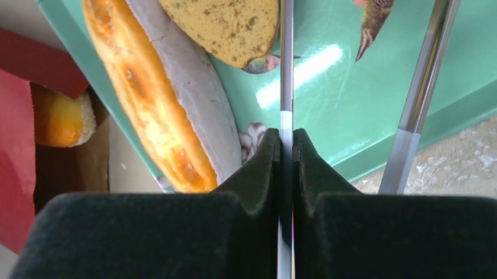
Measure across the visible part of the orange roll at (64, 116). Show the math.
Physical size ≈ 4.7 cm
Edges: (64, 94), (64, 147)
Apparent size = 147 - 94 = 53 px
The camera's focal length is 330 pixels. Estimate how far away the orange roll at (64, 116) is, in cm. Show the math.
Distance from the camera = focal length · physical size / apparent size = 330 · 4.7 / 53 = 29.3 cm
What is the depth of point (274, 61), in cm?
23.0
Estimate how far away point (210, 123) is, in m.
0.227
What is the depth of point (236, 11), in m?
0.204
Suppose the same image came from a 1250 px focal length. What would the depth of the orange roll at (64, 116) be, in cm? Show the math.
Distance from the camera = focal length · physical size / apparent size = 1250 · 4.7 / 53 = 110.8 cm
